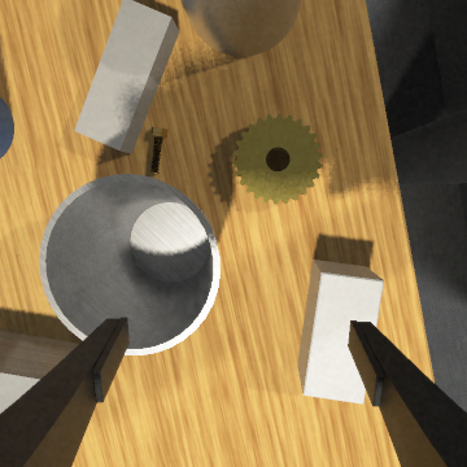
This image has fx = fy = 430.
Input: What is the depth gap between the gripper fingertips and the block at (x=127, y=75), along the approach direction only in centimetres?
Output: Estimated 13.0cm.
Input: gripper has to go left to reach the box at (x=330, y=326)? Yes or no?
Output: no
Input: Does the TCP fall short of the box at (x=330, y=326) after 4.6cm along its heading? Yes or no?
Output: yes
